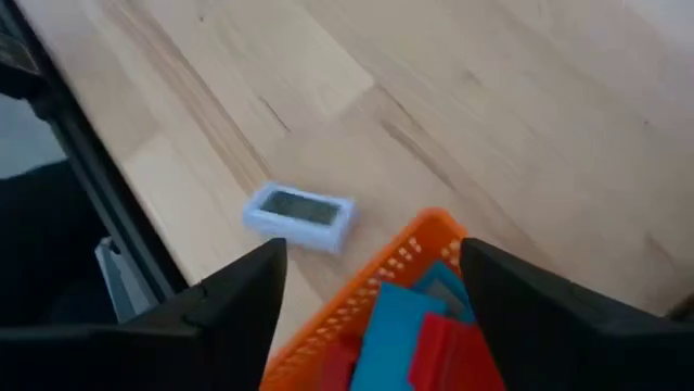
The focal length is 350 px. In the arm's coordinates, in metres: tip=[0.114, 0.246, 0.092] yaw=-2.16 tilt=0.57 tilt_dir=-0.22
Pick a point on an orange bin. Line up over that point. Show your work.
Orange bin: pixel (425, 244)
Where the gripper would land: (396, 255)
Error right in the picture ≈ 0.014 m
Error up in the picture ≈ 0.006 m
Picture right, in the arm's axes = (cos(yaw), sin(yaw)) = (cos(-2.16), sin(-2.16)) = (-0.556, -0.831)
Picture up, in the arm's axes = (-sin(yaw), cos(yaw)) = (0.831, -0.556)
Move = error right * picture right + error up * picture up = 0.014 * (-0.556, -0.831) + 0.006 * (0.831, -0.556) = (-0.003, -0.015) m
Goal = tip + move = (0.114, 0.246) + (-0.003, -0.015) = (0.111, 0.231) m
Length of the move = sqrt((-0.003)^2 + (-0.015)^2) = 0.015 m
Lined up already (within 0.02 m)? 0.015 < 0.02, so yes
